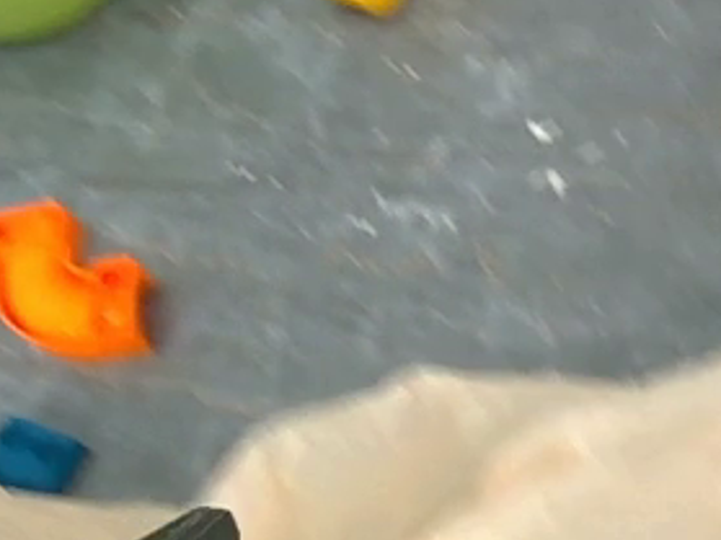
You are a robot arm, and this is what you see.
What is the depth value of the spot at x=3, y=308?
Answer: 17.6 in.
What's the z-distance of the spot at x=158, y=140 from the camera?
Answer: 19.2 in.
What distance is the spot at x=432, y=321 from the camera at?
Answer: 15.8 in.
How far off is the spot at x=606, y=174 from whoever took this picture?
Answer: 16.2 in.
What distance is the spot at x=89, y=365 from the camera at?
Answer: 17.2 in.
